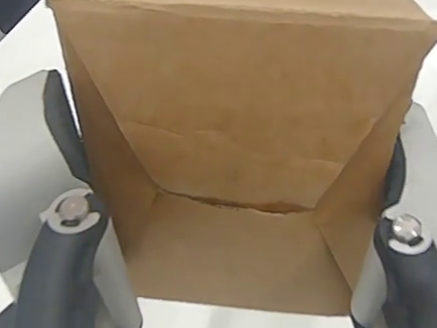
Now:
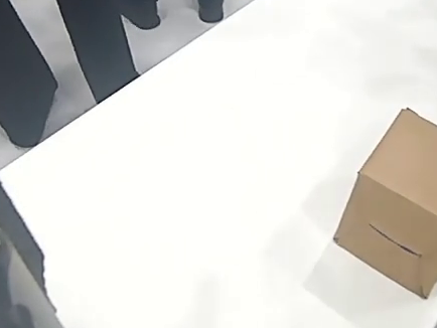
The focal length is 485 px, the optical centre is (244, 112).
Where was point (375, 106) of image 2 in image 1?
hidden
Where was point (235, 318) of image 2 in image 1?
out of view
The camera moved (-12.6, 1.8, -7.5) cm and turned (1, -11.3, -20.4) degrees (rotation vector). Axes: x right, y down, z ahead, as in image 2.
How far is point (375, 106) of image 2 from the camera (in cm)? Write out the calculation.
In image 1: hidden, so can't triangulate
Depth ~ 47.5 cm
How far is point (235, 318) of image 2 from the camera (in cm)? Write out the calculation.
In image 1: out of view, so can't triangulate
Depth ~ 31.8 cm
